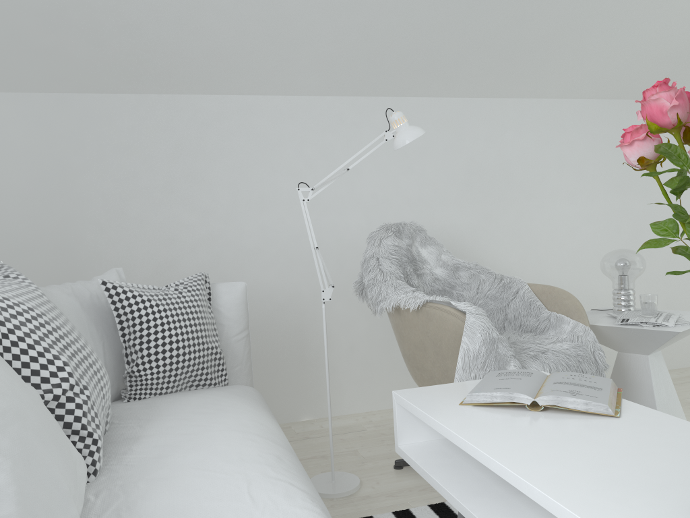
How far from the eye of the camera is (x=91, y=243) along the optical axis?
2.72 m

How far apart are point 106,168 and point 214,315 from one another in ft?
3.42

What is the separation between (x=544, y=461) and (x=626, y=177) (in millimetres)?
2921

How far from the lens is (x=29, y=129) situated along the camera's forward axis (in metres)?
2.64

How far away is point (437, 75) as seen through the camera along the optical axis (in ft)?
9.94

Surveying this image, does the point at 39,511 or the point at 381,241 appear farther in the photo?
the point at 381,241

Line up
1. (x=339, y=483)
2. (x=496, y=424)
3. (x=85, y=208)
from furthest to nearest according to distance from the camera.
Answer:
(x=85, y=208) > (x=339, y=483) > (x=496, y=424)

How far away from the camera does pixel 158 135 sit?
2789mm

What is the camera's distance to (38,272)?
267 centimetres

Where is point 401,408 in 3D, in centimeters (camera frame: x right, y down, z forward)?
(15, 38, 153)

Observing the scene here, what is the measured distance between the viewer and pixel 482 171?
3251mm

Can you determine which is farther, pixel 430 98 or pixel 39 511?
pixel 430 98

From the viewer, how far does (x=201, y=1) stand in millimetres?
2410

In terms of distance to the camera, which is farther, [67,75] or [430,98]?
[430,98]

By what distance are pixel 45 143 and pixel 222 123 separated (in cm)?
79

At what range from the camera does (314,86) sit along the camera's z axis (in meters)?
2.93

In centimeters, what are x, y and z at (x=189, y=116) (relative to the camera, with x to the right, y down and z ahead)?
(-74, -67, 282)

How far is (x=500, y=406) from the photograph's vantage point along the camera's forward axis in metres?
1.36

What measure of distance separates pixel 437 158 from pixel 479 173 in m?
0.26

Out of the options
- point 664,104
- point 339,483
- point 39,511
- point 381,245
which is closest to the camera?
point 664,104

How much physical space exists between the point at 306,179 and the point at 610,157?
71.6 inches

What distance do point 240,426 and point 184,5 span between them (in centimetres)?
174

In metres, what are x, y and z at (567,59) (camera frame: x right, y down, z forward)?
(1.16, -1.04, 3.10)
